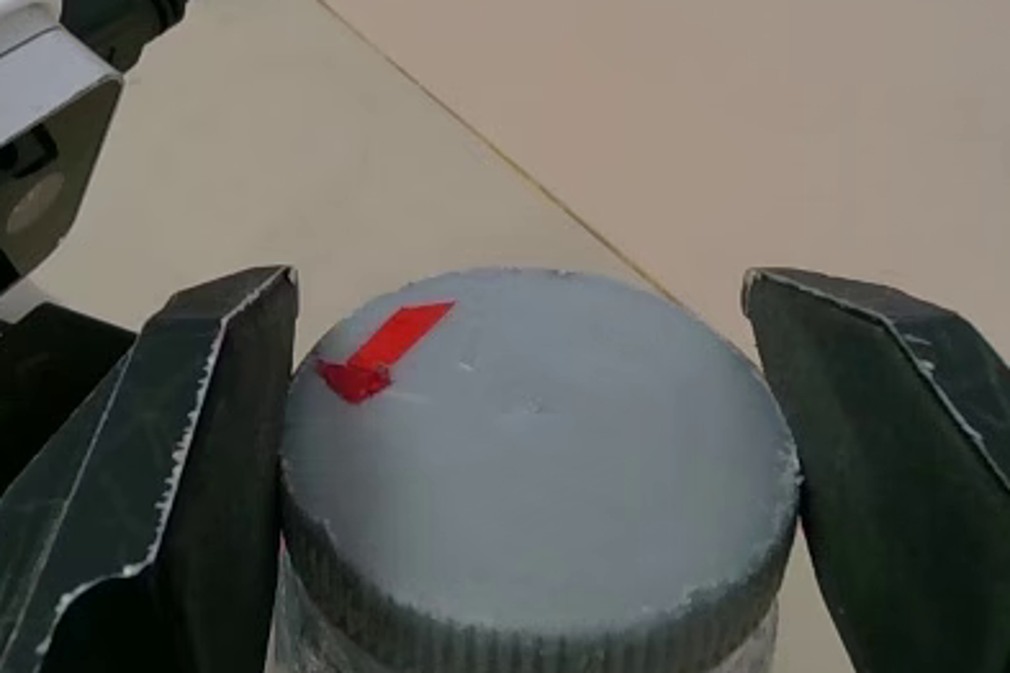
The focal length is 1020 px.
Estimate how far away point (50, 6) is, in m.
0.120
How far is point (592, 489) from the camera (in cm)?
8.2
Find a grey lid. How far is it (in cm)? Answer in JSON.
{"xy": [548, 522], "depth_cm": 7.9}
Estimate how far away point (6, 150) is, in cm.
11.3
